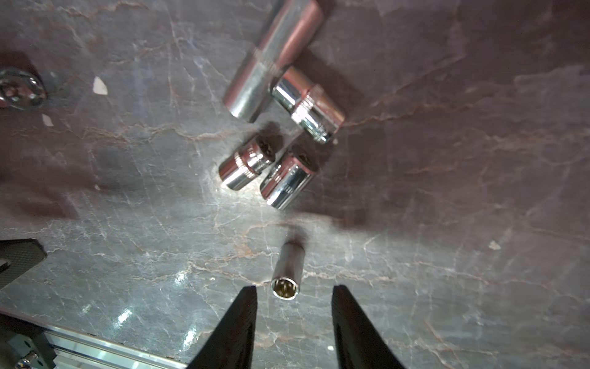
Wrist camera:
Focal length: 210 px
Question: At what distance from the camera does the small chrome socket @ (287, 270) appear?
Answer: approx. 111 millimetres

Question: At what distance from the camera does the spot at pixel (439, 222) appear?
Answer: approx. 106 millimetres

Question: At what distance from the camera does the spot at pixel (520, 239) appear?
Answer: approx. 102 millimetres

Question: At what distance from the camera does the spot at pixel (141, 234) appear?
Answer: approx. 147 millimetres

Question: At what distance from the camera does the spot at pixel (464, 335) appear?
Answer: approx. 131 millimetres

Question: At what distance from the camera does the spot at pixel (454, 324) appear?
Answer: approx. 129 millimetres

